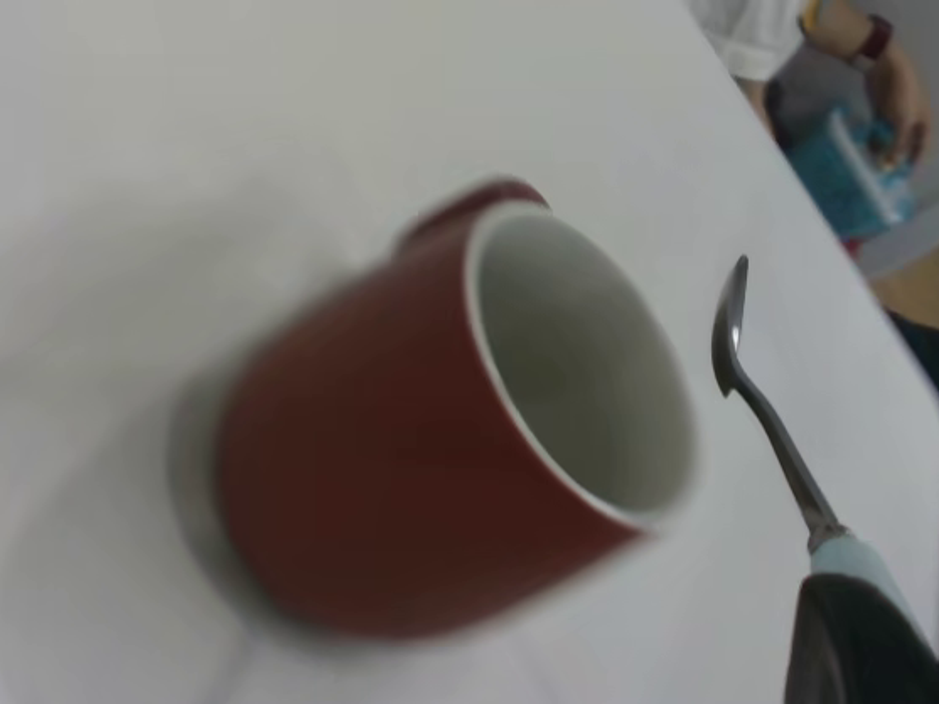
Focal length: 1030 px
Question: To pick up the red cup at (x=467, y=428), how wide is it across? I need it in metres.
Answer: 0.074 m.

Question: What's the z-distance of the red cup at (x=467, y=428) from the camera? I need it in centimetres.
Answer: 19.0 cm.

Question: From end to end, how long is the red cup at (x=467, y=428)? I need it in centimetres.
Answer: 11.0 cm.

